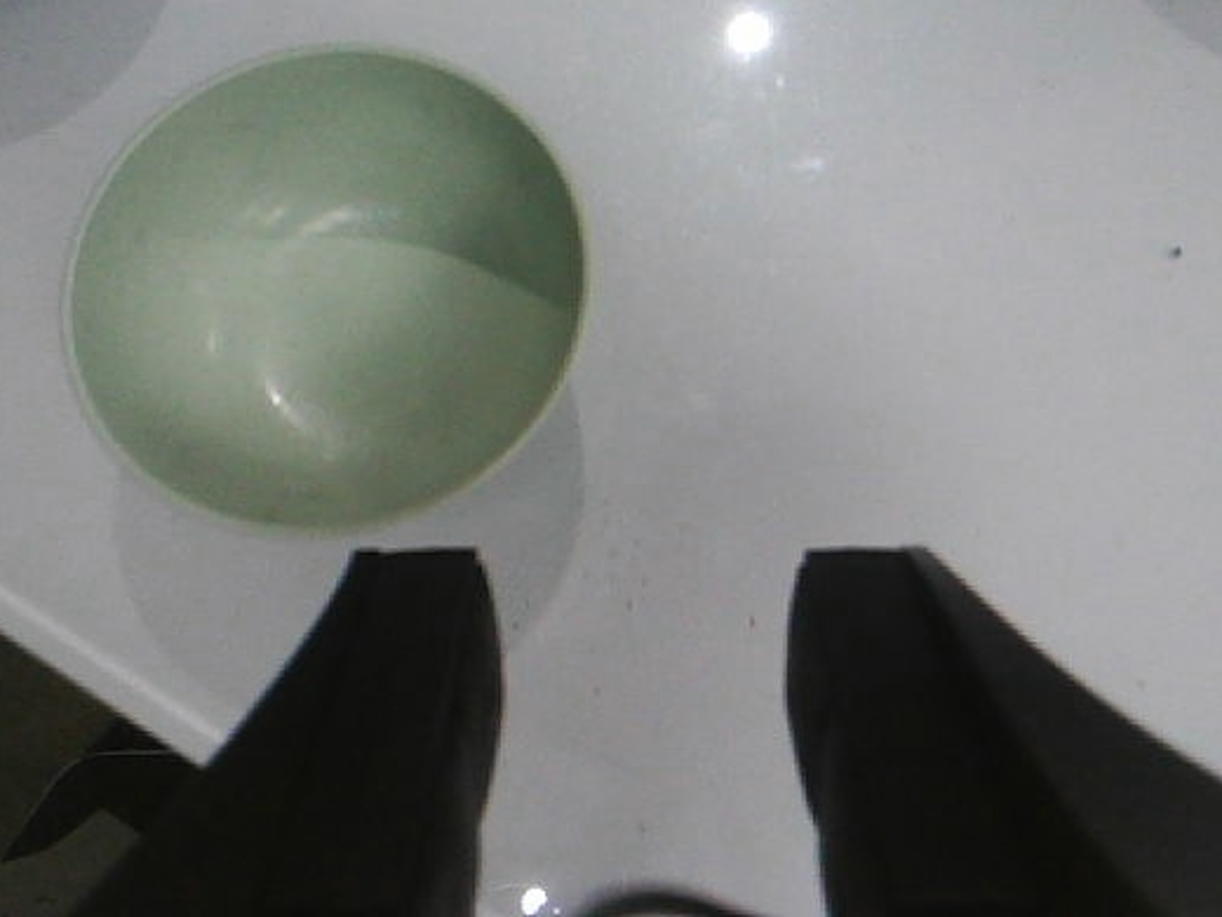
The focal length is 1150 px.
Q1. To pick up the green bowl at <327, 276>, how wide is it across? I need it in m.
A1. Around 0.128 meters

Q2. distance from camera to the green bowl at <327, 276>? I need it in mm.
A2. Around 344 millimeters

